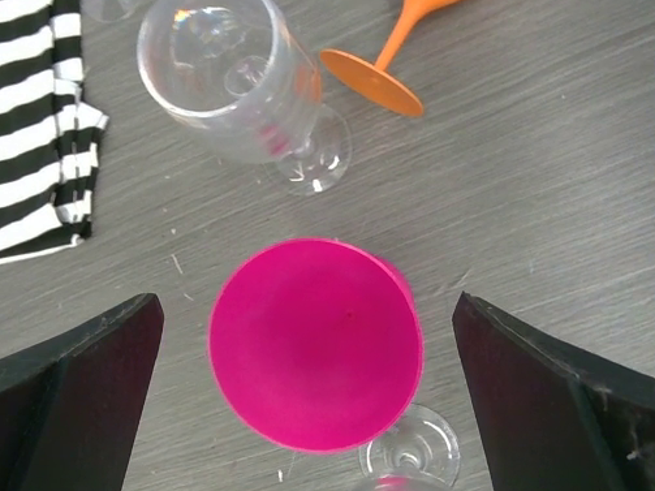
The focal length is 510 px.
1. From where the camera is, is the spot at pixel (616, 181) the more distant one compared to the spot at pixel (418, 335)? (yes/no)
yes
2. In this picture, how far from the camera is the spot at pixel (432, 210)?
35 cm
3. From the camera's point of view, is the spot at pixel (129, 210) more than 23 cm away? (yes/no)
yes
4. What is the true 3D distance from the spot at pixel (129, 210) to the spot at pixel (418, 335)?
28 cm
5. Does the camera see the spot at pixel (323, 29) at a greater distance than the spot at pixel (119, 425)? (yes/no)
yes
